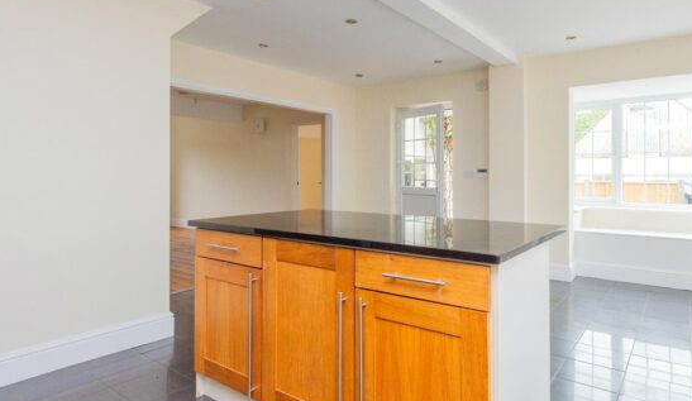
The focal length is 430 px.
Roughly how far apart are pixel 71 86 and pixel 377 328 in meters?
2.37

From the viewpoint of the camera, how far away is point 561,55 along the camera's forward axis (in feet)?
14.5

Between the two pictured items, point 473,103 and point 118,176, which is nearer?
point 118,176

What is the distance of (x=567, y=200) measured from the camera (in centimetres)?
446

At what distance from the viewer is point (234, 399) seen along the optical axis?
222cm

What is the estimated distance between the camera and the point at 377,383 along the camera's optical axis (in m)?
1.60

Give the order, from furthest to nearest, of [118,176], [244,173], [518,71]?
[244,173]
[518,71]
[118,176]

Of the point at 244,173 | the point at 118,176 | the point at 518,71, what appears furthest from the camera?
the point at 244,173

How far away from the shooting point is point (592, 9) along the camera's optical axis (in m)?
3.14

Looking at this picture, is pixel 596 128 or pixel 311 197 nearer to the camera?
pixel 596 128

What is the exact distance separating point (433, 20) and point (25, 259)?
10.1ft

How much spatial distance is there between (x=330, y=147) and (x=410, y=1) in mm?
3332

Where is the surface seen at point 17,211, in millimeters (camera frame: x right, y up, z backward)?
(-1813, -49, -2513)

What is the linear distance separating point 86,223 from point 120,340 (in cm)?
80

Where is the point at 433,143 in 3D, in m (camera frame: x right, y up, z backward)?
(1.22, 0.81, -5.89)

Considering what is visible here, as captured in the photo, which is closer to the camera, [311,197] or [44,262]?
[44,262]

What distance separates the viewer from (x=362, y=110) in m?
6.30

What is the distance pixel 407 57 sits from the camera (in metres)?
4.64

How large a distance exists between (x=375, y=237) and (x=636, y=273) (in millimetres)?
4086

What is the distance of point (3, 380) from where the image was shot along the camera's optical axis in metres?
2.51

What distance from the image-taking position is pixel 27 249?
257 cm

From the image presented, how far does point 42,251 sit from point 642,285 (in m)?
5.11

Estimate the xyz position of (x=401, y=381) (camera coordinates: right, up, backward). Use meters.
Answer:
(0.20, -0.61, -1.54)
